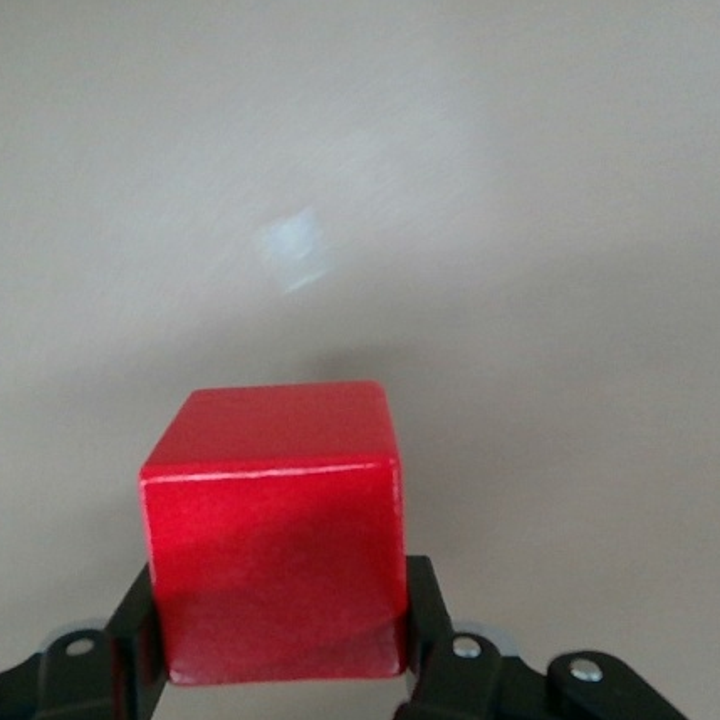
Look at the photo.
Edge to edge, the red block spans 0.050 meters.
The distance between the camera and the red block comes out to 0.124 meters.
